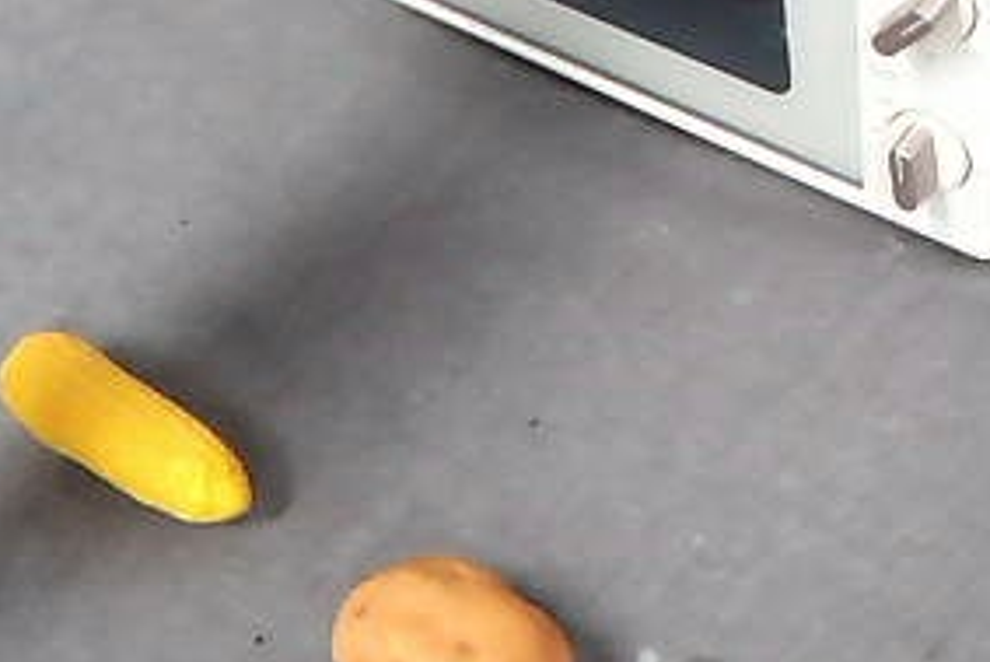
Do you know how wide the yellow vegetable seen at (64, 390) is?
Approximately 0.04 m
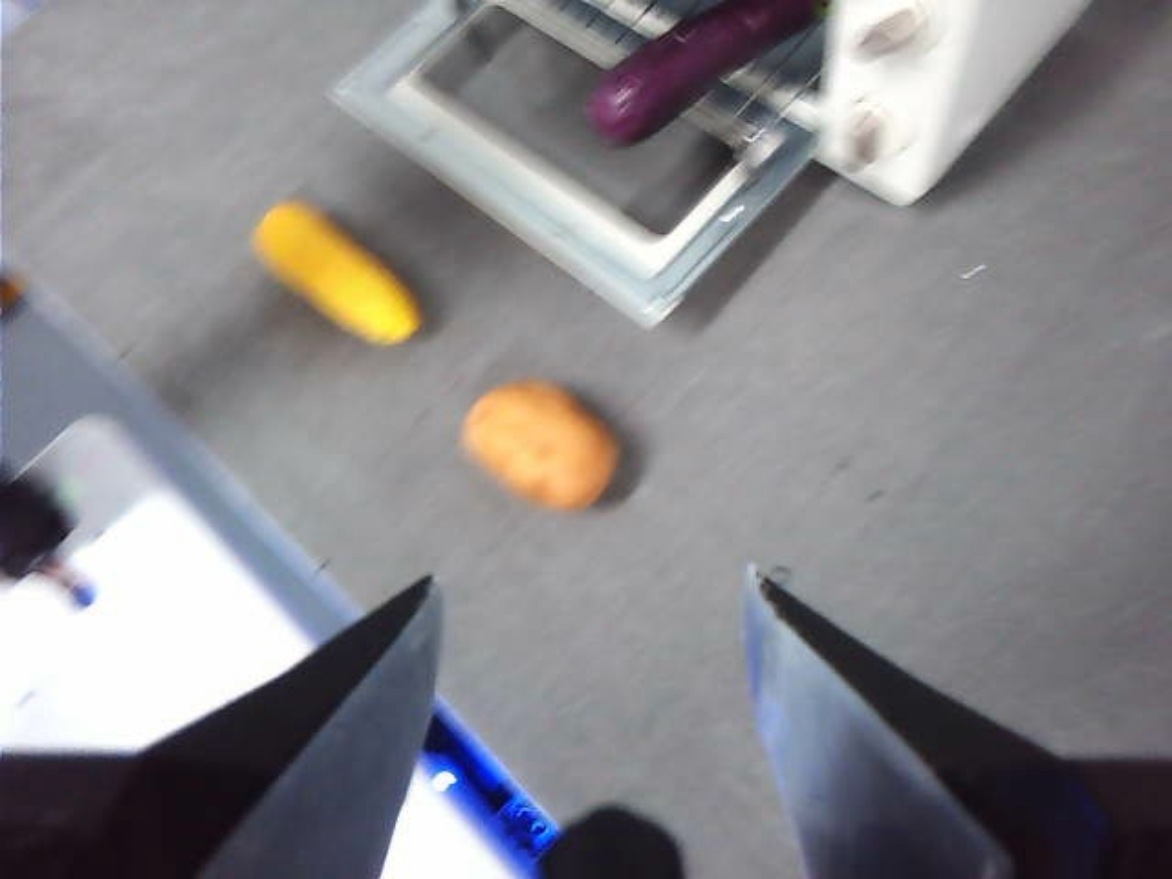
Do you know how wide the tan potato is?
Approximately 0.06 m
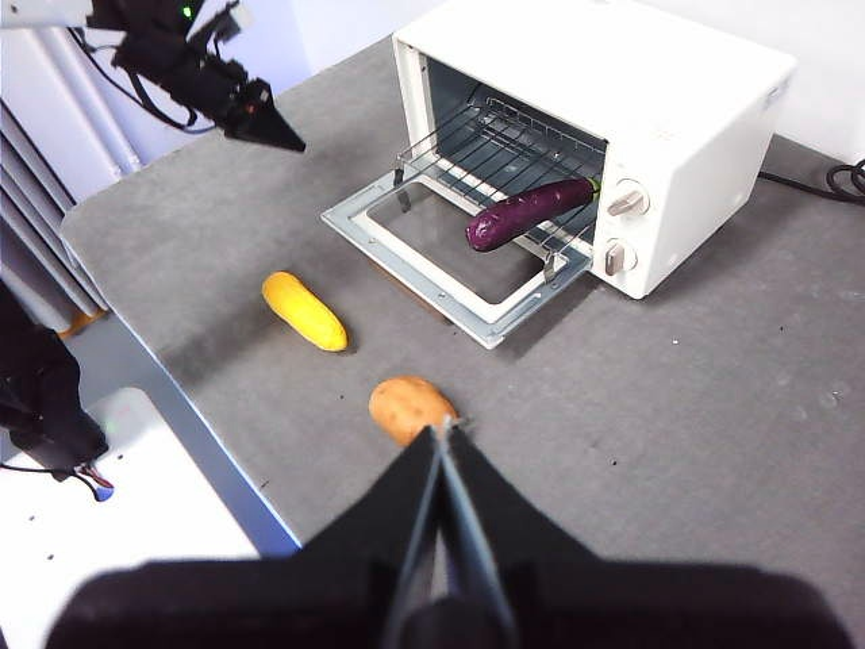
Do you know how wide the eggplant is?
Approximately 0.03 m
